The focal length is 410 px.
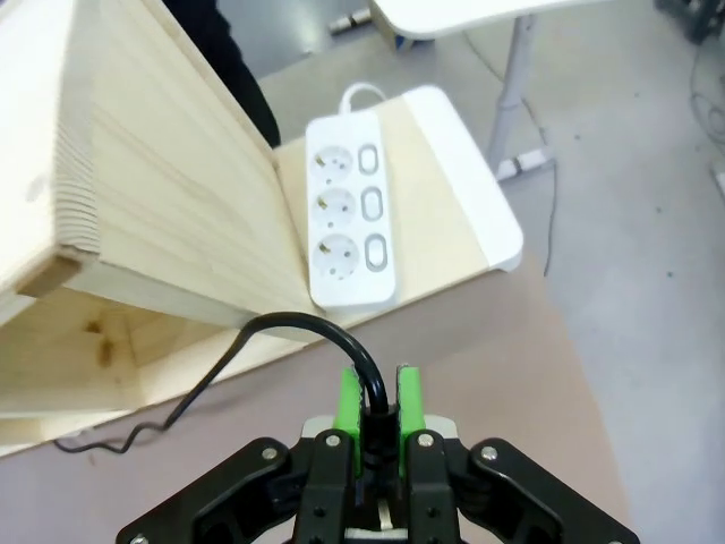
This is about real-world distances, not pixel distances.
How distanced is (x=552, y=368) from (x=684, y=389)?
1.258 meters

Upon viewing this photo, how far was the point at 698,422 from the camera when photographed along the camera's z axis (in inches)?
42.40

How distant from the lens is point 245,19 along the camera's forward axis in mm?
1806

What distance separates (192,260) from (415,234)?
0.806 feet

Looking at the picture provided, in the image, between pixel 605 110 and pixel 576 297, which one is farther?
pixel 605 110

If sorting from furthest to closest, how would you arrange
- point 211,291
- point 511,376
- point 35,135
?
point 511,376 → point 211,291 → point 35,135

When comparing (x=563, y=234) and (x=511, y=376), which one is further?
(x=563, y=234)

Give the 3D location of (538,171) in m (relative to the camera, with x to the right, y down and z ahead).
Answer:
(0.639, -0.401, 1.370)

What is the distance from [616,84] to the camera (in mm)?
1386

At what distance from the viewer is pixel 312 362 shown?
40.8cm

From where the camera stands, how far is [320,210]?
13.60 inches

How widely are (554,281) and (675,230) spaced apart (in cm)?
57.8

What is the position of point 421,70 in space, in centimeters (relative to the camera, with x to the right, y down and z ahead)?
(24.6, -88.7, 156.2)

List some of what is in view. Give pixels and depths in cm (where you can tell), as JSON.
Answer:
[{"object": "cable", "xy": [283, 319]}, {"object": "white power strip", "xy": [351, 217], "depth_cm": 33.8}]

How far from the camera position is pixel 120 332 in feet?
1.169

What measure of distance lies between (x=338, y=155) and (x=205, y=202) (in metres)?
0.194

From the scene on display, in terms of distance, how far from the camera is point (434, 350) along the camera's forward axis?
39.1 cm

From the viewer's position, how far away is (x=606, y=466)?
33.8 centimetres
